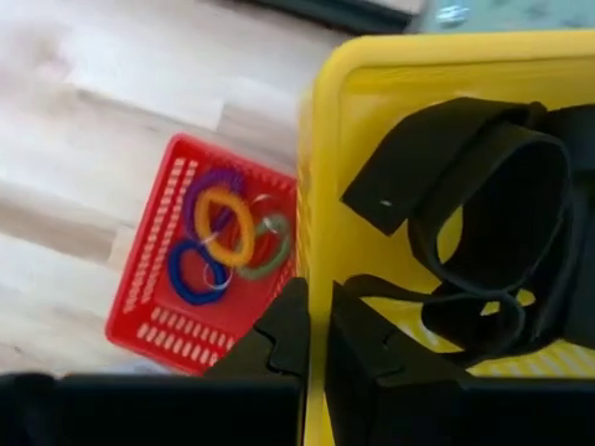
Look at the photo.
What is the distance between the camera and point (288, 310)? Round it. Answer: 8 centimeters
what is distance of point (107, 148) to the camera
Round it. Answer: 31 centimeters
Which sits closer to the camera, point (405, 347) or point (224, 172), in this frame? Answer: point (405, 347)
Distance, point (224, 172) to point (217, 32)? Round it. Answer: 11 centimeters
distance camera point (40, 271)
Round it. Answer: 32 centimeters
How far back from the lens is point (113, 196)? Round it. Answer: 31 centimeters
Measure how far point (405, 347) and point (40, 271) are from each other. Round it. Answer: 35 centimeters
